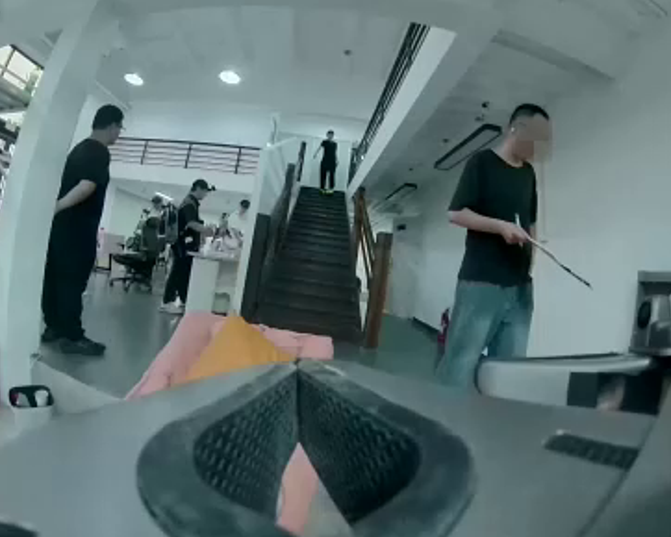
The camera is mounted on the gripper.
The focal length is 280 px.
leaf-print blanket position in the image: Not in this picture
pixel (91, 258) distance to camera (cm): 141.0
